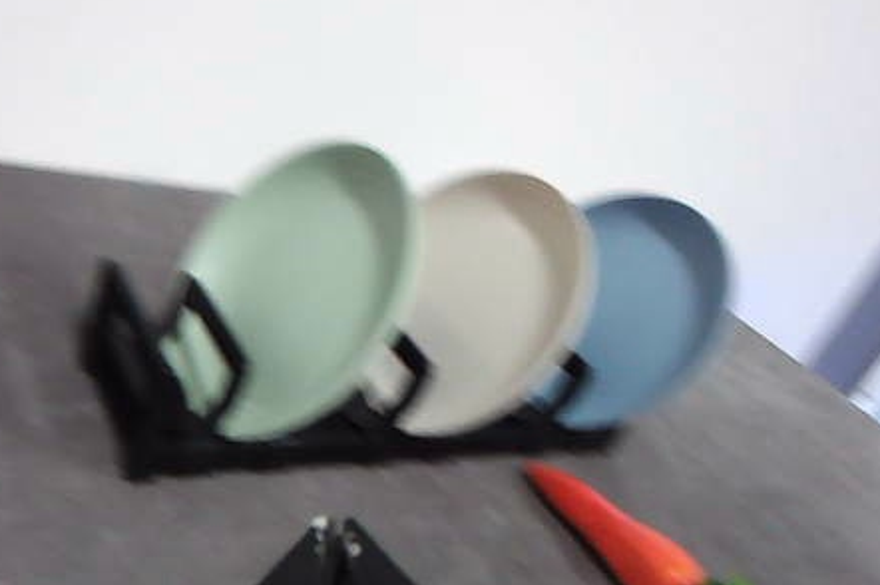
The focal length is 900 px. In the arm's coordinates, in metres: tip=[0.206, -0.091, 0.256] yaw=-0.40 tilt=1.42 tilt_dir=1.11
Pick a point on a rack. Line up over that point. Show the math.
Rack: pixel (168, 436)
Where the gripper would land: below the picture
Offset right in the picture ≈ -0.024 m
Offset up in the picture ≈ 0.324 m
Picture right, in the arm's axes = (cos(yaw), sin(yaw)) = (cos(-0.40), sin(-0.40)) = (0.921, -0.389)
Picture up, in the arm's axes = (-sin(yaw), cos(yaw)) = (0.389, 0.921)
Move = offset right × picture right + offset up × picture up = -0.024 × (0.921, -0.389) + 0.324 × (0.389, 0.921) = (0.104, 0.308) m
Target = tip + move = (0.206, -0.091) + (0.104, 0.308) = (0.310, 0.217) m
Distance to move = √(0.104² + 0.308²) = 0.325 m
Lined up before moving (within 0.02 m)? 0.325 ≥ 0.02, so no
